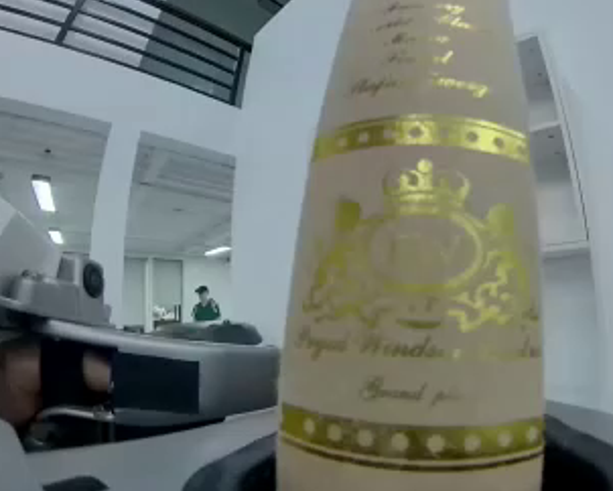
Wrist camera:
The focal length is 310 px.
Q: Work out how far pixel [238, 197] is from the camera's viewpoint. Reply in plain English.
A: The photo places pixel [238, 197] at a depth of 2.53 m.
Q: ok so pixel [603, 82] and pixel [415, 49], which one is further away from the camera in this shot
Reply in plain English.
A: From the camera's viewpoint, the farther of pixel [603, 82] and pixel [415, 49] is pixel [603, 82].
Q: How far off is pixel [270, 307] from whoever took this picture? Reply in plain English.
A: Pixel [270, 307] is at a depth of 1.92 m.
